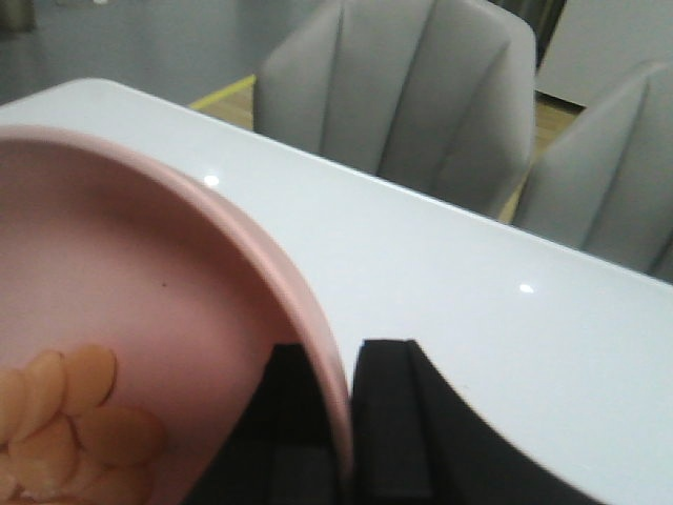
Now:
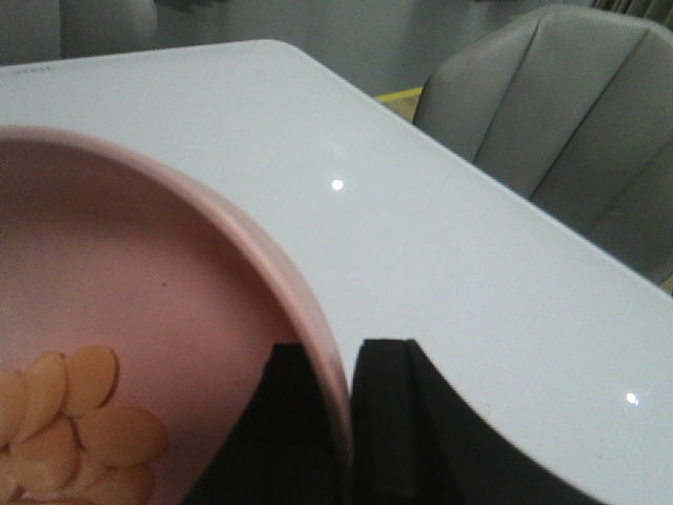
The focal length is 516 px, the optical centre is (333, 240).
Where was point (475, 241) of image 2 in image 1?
[334, 232]
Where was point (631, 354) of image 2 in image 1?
[482, 292]
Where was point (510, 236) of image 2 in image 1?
[363, 217]
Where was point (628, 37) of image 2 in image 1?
[422, 0]
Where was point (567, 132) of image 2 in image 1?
[395, 98]
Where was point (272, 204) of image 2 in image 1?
hidden
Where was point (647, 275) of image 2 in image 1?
[490, 209]
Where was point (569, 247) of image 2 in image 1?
[415, 211]
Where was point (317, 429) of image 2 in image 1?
on the gripper
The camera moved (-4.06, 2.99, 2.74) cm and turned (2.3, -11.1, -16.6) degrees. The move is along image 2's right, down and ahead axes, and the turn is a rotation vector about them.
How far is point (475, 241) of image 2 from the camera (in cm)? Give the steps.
Match in image 1: (334, 232)
Lens distortion: small
With the camera's turn undone = (334, 232) rotated by (-2.3, 11.1, 16.6) degrees = (433, 268)
Disparity in x = 433 - 475 = -42 px
Pixels from centre = 433 - 333 = 100 px
Depth = (focal length * move right - pixels from centre * move ahead) / disparity = (516 * (-4.06) - 100 * 2.74) / (-42) = (-2094.96 - 274) / (-42) = -2368.96 / (-42) = 56.4 cm
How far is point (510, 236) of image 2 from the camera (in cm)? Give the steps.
Match in image 1: (363, 217)
Lens distortion: small
With the camera's turn undone = (363, 217) rotated by (-2.3, 11.1, 16.6) degrees = (467, 262)
Disparity in x = 467 - 510 = -43 px
Pixels from centre = 467 - 333 = 134 px
Depth = (focal length * move right - pixels from centre * move ahead) / disparity = (516 * (-4.06) - 134 * 2.74) / (-43) = (-2094.96 - 367.16) / (-43) = -2462.12 / (-43) = 57.3 cm
